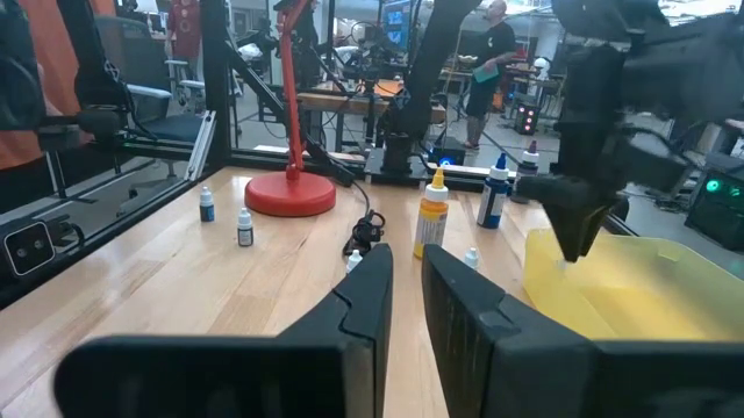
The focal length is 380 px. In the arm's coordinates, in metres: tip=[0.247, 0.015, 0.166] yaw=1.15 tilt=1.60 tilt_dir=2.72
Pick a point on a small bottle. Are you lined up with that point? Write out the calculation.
Small bottle: at (244, 216)
Where the gripper would land if lowered vertically: below the image
Offset right in the image ≈ -0.166 m
Offset up in the image ≈ 0.364 m
Image right, in the arm's axes = (cos(yaw), sin(yaw)) = (cos(1.15), sin(1.15)) = (0.408, 0.913)
Image up, in the arm's axes = (-sin(yaw), cos(yaw)) = (-0.913, 0.408)
Move = offset right × image right + offset up × image up = -0.166 × (0.408, 0.913) + 0.364 × (-0.913, 0.408) = (-0.400, -0.003) m
Target = tip + move = (0.247, 0.015) + (-0.400, -0.003) = (-0.153, 0.012) m
Length of the move = √((-0.400)² + (-0.003)²) = 0.400 m
Lined up (within 0.02 m)? 0.400 ≥ 0.02, so no
